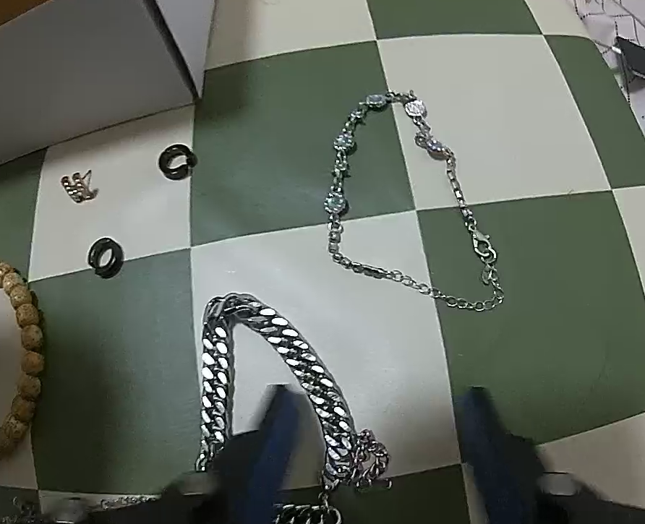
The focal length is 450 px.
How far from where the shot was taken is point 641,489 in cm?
10.3

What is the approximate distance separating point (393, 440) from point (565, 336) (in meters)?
0.062

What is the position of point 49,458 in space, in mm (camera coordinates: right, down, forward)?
(-102, 68, 129)

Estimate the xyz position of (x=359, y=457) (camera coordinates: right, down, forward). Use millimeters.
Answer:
(9, 56, 119)

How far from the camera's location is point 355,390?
0.126 m

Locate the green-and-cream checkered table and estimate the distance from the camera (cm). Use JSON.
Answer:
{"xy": [562, 228], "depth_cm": 13.4}

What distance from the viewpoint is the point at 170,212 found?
15.2 centimetres

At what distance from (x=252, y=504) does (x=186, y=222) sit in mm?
100

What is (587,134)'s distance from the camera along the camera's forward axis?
14.5cm

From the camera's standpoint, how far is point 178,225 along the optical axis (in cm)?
15.0

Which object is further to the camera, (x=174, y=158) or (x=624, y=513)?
(x=174, y=158)

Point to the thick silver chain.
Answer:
[296, 352]

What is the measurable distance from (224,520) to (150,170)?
12.8 cm

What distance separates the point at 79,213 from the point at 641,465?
222mm

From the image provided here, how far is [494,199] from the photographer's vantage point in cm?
14.0

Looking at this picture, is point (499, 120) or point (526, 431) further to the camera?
point (499, 120)

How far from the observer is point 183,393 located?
0.131 m

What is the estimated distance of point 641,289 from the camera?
0.124 metres

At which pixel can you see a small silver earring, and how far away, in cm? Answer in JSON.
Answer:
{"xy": [79, 186], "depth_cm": 15.8}

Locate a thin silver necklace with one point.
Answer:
[418, 199]

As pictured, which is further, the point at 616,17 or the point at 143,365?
the point at 616,17
